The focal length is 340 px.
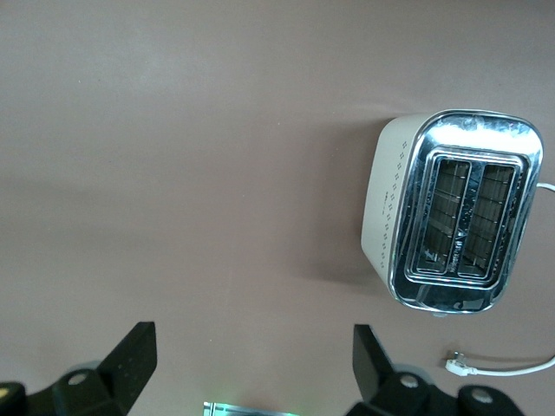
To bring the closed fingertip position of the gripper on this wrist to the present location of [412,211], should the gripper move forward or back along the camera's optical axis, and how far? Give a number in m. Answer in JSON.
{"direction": "forward", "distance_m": 0.231}

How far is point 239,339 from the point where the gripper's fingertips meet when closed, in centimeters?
50.8

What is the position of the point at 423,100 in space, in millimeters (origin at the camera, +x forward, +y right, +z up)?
(538, 232, 176)

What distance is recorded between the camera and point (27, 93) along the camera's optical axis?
1.772ft

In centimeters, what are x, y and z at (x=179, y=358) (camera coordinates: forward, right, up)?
(64.3, -19.4, -28.7)

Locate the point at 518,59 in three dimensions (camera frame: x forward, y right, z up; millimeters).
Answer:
(524, 376, 237)

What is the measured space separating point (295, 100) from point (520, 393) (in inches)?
27.77

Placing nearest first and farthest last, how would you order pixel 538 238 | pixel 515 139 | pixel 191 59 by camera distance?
pixel 515 139, pixel 191 59, pixel 538 238

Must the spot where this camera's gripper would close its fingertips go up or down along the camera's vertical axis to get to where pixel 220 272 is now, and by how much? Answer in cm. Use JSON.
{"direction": "down", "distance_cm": 5.4}

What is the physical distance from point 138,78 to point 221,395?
604mm

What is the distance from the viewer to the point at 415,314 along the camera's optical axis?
24.31 inches

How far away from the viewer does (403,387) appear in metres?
0.10

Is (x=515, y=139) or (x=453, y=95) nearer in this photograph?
(x=515, y=139)

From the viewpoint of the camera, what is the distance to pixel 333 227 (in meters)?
0.58

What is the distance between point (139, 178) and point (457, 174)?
1.587 ft

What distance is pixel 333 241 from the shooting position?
589 millimetres

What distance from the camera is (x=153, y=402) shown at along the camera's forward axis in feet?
2.19

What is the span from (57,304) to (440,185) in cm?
68.5

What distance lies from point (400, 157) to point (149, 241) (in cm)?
43.5

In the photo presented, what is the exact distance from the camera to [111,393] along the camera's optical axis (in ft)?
0.37

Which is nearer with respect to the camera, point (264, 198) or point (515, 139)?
point (515, 139)

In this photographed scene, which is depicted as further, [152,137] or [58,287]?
[58,287]

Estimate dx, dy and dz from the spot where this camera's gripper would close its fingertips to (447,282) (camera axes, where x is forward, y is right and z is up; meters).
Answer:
(0.250, 0.219, -0.032)

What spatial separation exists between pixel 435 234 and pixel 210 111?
1.270 feet

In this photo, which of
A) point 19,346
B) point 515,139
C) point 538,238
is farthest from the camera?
point 19,346

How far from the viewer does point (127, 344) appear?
0.13m

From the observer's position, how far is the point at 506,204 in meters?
0.40
